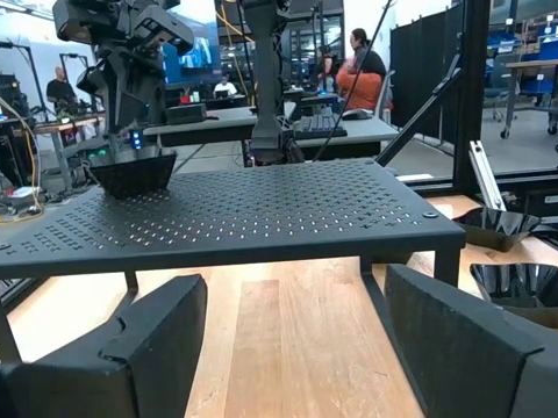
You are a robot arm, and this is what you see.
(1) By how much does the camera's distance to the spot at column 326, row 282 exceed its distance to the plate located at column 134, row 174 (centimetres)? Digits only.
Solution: 12.6
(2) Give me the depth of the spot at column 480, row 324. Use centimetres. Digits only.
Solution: 7.0
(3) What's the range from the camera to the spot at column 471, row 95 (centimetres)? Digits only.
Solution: 73.4
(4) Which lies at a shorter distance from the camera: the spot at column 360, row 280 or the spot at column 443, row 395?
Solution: spot at column 443, row 395
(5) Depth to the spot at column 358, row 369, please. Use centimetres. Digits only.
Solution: 34.1
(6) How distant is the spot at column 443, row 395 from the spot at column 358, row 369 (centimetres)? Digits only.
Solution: 28.4
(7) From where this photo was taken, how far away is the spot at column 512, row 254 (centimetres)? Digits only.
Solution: 51.8
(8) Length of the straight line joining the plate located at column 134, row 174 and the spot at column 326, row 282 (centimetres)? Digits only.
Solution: 27.1
